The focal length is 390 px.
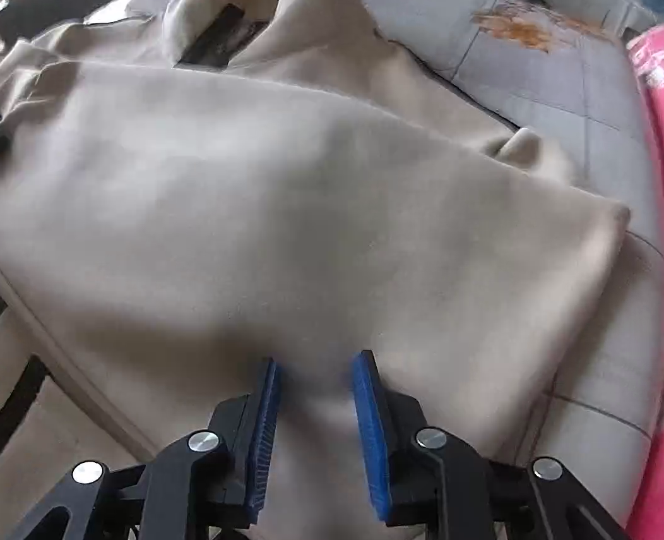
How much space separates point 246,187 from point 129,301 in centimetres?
6.3

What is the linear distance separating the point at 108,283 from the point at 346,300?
8.9 centimetres

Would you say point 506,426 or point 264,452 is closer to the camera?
point 264,452

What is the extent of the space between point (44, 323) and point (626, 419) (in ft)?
0.794

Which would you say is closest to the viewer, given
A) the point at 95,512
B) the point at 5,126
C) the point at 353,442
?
the point at 95,512

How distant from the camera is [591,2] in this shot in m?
1.056

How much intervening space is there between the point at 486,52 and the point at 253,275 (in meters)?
0.267

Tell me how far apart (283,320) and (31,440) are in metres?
0.122

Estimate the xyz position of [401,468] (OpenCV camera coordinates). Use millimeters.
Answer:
(15, 42, 74)

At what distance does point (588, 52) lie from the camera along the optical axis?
27.0 centimetres

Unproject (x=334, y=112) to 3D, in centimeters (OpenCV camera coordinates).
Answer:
(0.2, -7.2, 16.8)

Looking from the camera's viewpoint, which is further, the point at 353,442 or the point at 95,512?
the point at 353,442

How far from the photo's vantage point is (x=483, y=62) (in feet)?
0.825

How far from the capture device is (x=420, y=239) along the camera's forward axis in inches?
5.64

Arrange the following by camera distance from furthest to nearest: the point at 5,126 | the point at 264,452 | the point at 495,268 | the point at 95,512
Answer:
the point at 5,126 → the point at 495,268 → the point at 264,452 → the point at 95,512

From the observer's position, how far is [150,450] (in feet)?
0.356

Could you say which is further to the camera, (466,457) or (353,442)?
(353,442)

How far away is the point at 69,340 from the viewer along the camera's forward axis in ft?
0.401

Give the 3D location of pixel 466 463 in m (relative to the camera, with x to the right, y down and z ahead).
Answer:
(0.028, 0.039, 0.069)

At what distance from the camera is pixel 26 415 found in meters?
0.118

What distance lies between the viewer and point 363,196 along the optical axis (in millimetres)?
150

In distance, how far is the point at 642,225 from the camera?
0.166 metres

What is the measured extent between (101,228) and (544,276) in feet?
0.596
